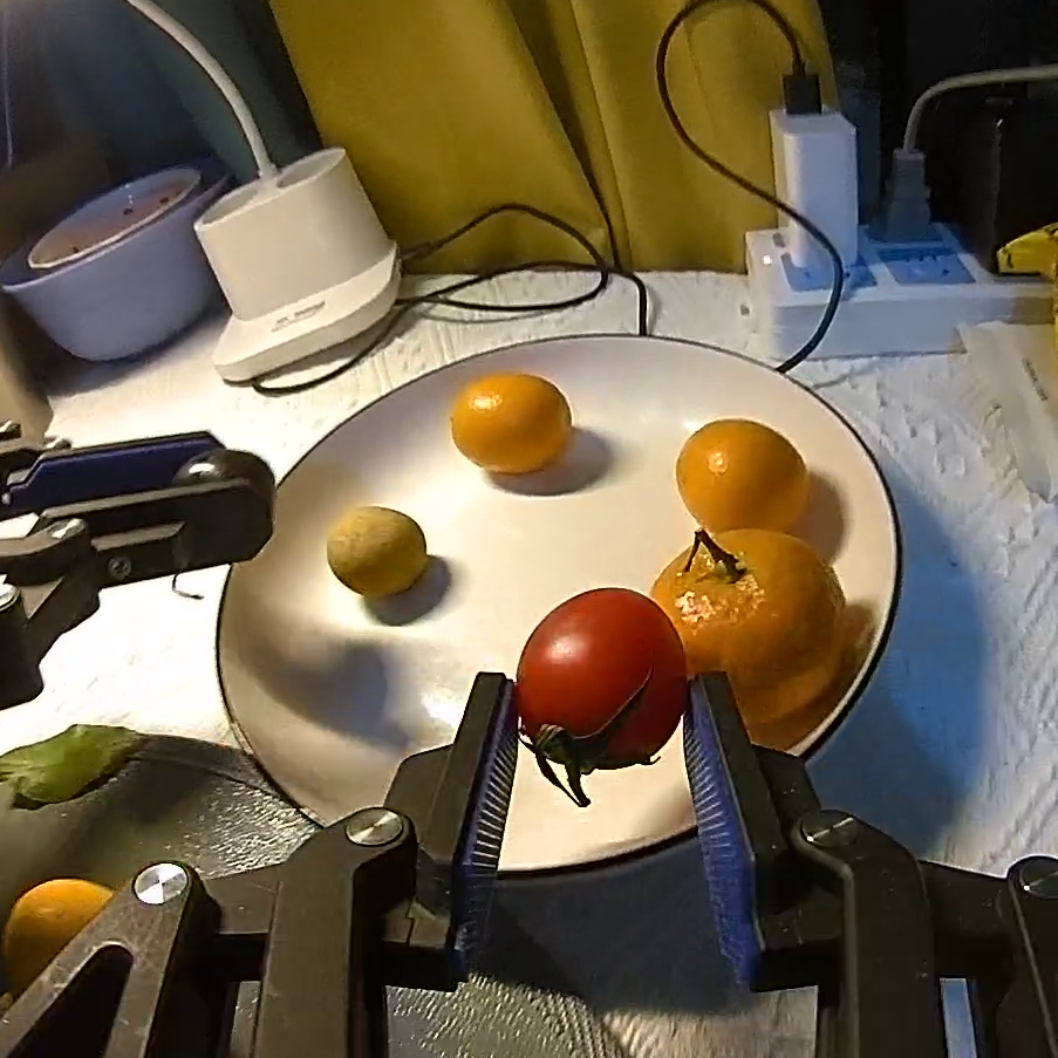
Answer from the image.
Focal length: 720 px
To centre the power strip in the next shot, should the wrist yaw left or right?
Right.
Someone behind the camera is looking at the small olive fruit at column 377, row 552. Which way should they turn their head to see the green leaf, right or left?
Left.
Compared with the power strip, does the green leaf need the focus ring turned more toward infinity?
No.
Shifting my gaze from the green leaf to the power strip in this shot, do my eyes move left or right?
Right.
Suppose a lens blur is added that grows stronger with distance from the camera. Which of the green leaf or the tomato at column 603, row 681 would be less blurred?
The tomato.
